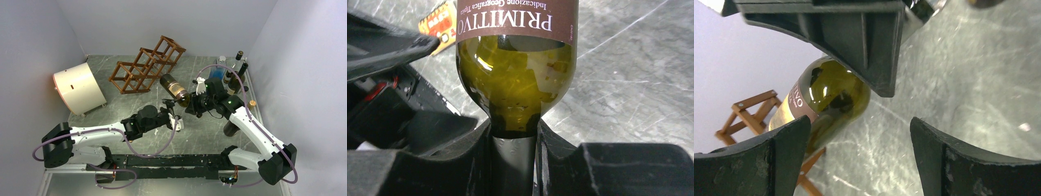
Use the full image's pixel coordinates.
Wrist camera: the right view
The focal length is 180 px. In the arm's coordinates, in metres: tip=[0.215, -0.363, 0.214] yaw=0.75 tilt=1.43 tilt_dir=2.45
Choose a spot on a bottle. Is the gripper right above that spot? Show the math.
Bottle: pixel (825, 96)
Spot straight below the gripper: (946, 154)
Error right in the picture ≈ -0.022 m
Error up in the picture ≈ 0.020 m
Picture right, in the arm's axes = (cos(yaw), sin(yaw)) = (cos(0.75), sin(0.75)) = (0.732, 0.682)
Picture up, in the arm's axes = (-sin(yaw), cos(yaw)) = (-0.682, 0.732)
Move = error right * picture right + error up * picture up = -0.022 * (0.732, 0.682) + 0.020 * (-0.682, 0.732) = (-0.030, 0.000) m
Goal = tip + move = (0.215, -0.363) + (-0.030, 0.000) = (0.185, -0.363) m
Distance to move = sqrt((-0.030)^2 + 0.000^2) = 0.030 m
Lined up (within 0.02 m)? 0.030 >= 0.02, so no
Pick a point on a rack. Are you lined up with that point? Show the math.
Rack: pixel (750, 120)
Spot straight below the gripper: (946, 154)
Error right in the picture ≈ -0.348 m
Error up in the picture ≈ 0.085 m
Picture right, in the arm's axes = (cos(yaw), sin(yaw)) = (cos(0.75), sin(0.75)) = (0.732, 0.682)
Picture up, in the arm's axes = (-sin(yaw), cos(yaw)) = (-0.682, 0.732)
Move = error right * picture right + error up * picture up = -0.348 * (0.732, 0.682) + 0.085 * (-0.682, 0.732) = (-0.313, -0.175) m
Goal = tip + move = (0.215, -0.363) + (-0.313, -0.175) = (-0.098, -0.538) m
Distance to move = sqrt((-0.313)^2 + (-0.175)^2) = 0.359 m
Lined up (within 0.02 m)? 0.359 >= 0.02, so no
